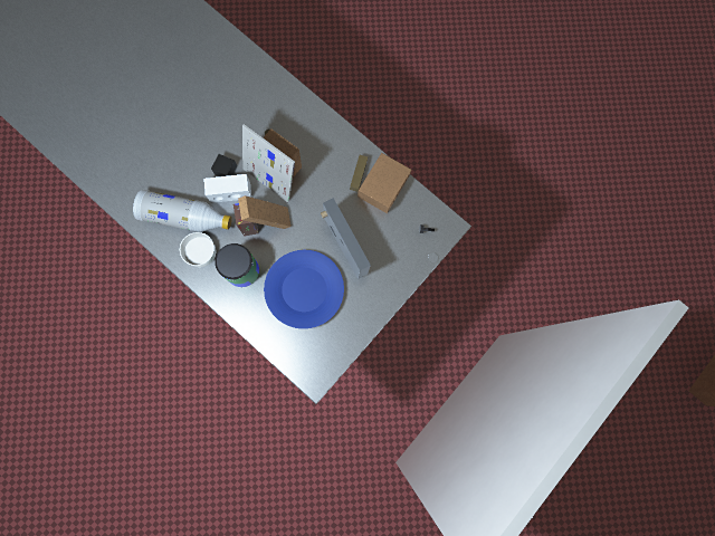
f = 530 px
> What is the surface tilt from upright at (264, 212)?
about 32°
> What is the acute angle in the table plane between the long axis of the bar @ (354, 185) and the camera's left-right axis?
about 75°
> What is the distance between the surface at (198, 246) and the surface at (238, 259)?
about 0.158 m
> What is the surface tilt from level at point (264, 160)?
about 76°
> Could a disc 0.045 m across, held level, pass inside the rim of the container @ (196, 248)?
yes
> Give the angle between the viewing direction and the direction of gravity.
about 11°
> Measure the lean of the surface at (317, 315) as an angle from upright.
about 70°
